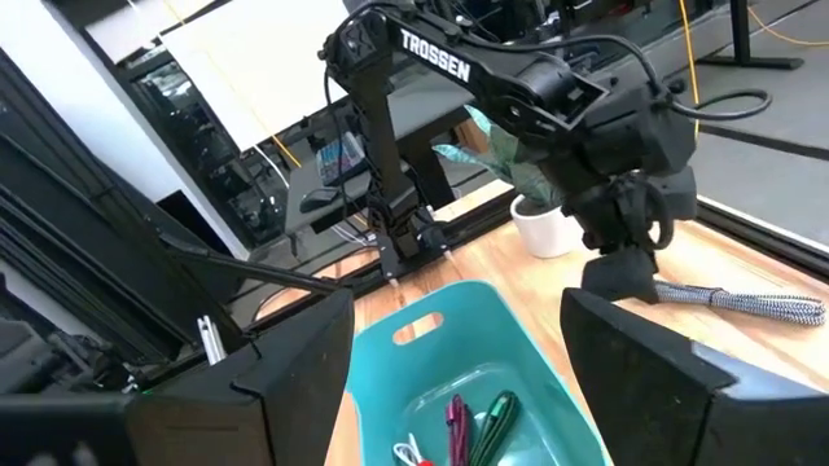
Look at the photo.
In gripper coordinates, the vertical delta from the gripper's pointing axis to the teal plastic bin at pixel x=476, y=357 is 254 mm down.
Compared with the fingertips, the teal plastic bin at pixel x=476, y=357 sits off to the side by 52 mm to the right.
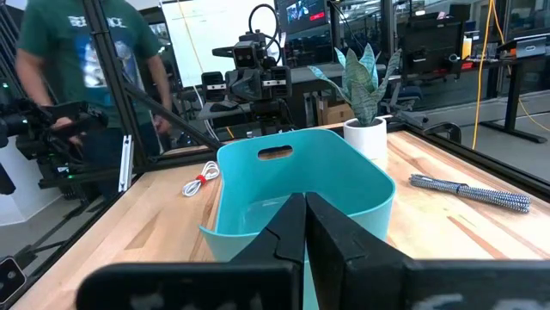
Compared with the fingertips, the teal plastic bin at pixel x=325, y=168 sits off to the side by 60 mm to the right.
